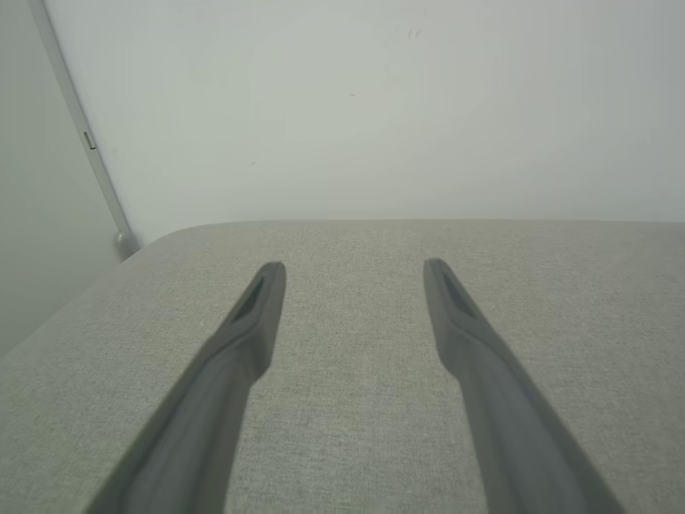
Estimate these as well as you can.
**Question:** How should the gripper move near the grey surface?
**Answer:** Lower it slowly and gently so the fingertips don't press or scrape against the surface.

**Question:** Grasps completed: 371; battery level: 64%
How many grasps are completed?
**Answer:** 371 grasps have been completed.

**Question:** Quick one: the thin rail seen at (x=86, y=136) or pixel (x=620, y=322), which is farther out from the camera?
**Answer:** The thin rail seen at (x=86, y=136)

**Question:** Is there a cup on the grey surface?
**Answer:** No, it's empty.

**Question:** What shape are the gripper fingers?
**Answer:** Long and tapered, with angled tips.

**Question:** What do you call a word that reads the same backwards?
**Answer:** A palindrome.

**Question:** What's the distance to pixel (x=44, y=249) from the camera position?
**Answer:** 27 inches

